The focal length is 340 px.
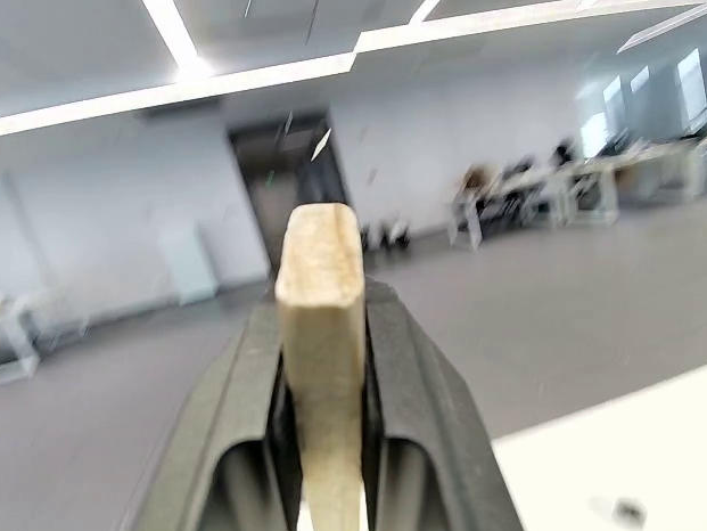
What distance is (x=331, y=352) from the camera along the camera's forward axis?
61mm

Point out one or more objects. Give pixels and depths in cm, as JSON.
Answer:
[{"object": "wooden leg", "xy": [322, 367], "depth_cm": 6.2}]

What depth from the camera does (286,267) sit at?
6.5cm

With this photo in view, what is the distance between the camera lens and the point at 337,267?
65 millimetres

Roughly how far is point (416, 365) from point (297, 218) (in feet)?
0.136

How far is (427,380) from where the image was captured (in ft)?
0.196

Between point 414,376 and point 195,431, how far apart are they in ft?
0.123

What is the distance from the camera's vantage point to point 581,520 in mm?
378

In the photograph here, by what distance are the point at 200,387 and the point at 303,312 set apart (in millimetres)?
24

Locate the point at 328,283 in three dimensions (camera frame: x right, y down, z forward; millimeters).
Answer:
(-5, 3, 61)

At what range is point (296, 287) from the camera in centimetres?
6.0

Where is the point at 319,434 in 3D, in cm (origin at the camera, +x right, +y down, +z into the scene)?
(-0.7, 3.4, 6.8)

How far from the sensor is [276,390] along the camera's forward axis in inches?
2.38

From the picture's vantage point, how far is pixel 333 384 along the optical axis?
63 millimetres

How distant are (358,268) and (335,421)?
0.030 meters
